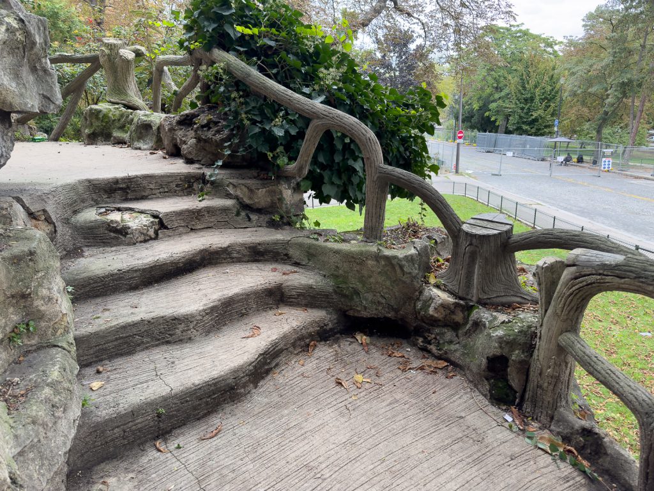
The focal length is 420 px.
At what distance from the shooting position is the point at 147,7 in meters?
10.8

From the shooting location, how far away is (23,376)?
5.29ft

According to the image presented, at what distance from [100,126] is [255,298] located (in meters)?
4.82

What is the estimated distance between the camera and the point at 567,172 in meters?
15.4

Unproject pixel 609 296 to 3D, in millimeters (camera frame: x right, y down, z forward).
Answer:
(4531, 824, 6695)

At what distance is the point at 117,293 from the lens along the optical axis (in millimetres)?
2555

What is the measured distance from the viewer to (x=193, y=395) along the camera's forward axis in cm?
209

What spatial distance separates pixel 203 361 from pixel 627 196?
1156cm

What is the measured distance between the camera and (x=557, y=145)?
19953mm

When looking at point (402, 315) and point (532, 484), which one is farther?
point (402, 315)

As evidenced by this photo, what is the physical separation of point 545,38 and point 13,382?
137 feet

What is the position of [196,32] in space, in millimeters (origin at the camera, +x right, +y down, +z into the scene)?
(-1179, -1917, 3770)

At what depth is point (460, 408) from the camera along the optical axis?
2395 mm

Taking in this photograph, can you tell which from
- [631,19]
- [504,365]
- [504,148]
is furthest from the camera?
[504,148]

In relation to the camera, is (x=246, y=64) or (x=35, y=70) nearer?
(x=35, y=70)

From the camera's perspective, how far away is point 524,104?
28.6 metres

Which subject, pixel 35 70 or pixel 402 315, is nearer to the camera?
pixel 35 70

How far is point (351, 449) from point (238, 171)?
2.56 meters

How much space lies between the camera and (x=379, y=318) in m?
2.99

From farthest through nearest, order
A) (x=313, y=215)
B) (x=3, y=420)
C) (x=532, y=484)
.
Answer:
(x=313, y=215), (x=532, y=484), (x=3, y=420)

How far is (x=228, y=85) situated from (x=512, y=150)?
20.6m

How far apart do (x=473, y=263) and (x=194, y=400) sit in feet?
5.88

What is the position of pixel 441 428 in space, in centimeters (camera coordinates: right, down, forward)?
(62, 99, 227)
